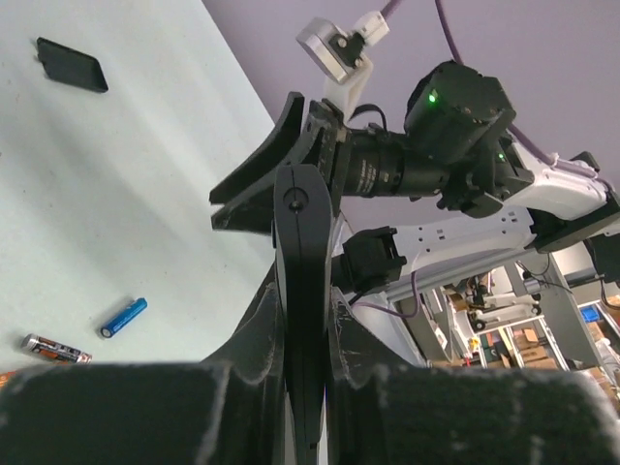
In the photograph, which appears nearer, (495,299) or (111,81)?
(111,81)

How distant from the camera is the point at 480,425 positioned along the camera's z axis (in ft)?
0.120

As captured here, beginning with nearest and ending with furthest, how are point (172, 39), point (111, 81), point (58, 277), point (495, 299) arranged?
point (58, 277), point (111, 81), point (172, 39), point (495, 299)

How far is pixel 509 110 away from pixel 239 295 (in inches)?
13.12

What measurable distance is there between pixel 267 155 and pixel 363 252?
256 millimetres

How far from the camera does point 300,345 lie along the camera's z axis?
97 mm

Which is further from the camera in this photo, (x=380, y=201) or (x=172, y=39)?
(x=380, y=201)

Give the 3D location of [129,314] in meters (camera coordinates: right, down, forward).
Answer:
(-0.146, 0.062, 0.298)

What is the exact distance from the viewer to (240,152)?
587 mm

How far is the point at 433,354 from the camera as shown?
1033 mm

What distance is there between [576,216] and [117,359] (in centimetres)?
53.9

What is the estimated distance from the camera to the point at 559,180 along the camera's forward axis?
414mm

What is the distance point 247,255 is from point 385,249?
0.193 m

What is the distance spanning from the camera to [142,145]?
0.402m

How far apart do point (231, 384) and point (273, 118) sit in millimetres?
829

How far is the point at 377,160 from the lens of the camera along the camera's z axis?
31.0 centimetres

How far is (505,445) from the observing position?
0.036 m

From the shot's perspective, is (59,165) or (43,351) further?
(59,165)

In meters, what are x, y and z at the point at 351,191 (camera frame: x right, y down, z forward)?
(0.032, -0.037, 0.317)

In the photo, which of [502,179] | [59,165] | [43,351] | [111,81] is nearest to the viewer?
[43,351]

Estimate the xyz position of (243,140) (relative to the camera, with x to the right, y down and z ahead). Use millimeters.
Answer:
(-113, -153, 612)

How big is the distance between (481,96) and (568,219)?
1.037 ft

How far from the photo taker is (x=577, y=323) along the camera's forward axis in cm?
96.9
